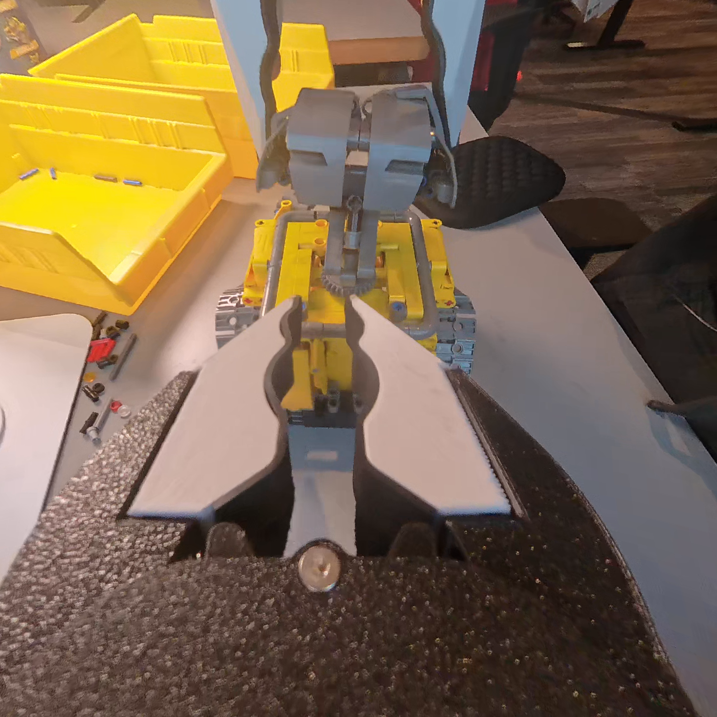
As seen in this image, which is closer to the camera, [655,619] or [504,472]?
[504,472]

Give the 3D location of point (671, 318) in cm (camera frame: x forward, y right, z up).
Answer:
(29.2, 23.2, 3.2)

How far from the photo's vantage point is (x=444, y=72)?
14.8 centimetres

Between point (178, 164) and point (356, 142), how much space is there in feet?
1.11

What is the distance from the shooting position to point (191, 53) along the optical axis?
0.48m

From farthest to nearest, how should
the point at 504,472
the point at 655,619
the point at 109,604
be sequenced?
1. the point at 655,619
2. the point at 504,472
3. the point at 109,604

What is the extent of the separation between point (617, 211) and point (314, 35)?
1.560 feet

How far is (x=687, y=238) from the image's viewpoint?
0.30 metres

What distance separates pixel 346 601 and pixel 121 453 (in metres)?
0.05

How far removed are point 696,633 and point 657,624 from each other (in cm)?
1.9

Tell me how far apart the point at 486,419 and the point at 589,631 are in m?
0.04

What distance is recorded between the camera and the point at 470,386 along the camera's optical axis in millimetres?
95

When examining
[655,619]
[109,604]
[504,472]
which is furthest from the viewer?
[655,619]

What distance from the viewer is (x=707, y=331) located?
0.886 feet

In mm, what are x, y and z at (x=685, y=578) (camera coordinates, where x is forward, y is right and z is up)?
(231, 183, -123)

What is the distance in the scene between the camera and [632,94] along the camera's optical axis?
2.24 m

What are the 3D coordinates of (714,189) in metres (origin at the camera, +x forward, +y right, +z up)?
(1.712, 1.571, 0.766)

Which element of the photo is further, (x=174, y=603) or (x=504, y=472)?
(x=504, y=472)

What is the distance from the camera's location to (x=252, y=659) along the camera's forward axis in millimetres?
45

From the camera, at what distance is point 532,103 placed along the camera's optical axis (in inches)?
84.38

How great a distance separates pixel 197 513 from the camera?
0.06m
